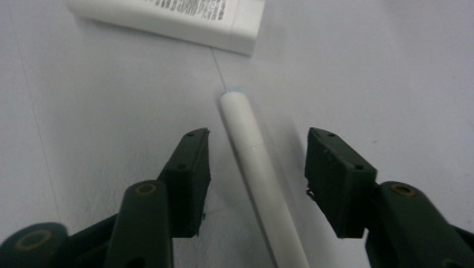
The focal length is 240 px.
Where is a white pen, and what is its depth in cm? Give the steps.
Position in the image: (252, 151)
Edge pixels: (246, 187), (276, 176)
Size in the image = √((276 − 246)² + (187 − 176)²) = 32 px
Real size ≈ 1.5 cm
Distance from the camera = focal length × real size / size in the image = 240 × 1.5 / 32 = 11.2 cm
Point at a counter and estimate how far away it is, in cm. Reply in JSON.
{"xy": [392, 67], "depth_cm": 12.3}
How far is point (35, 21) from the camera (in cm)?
12.3
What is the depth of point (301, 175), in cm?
11.6
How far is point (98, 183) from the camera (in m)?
0.11
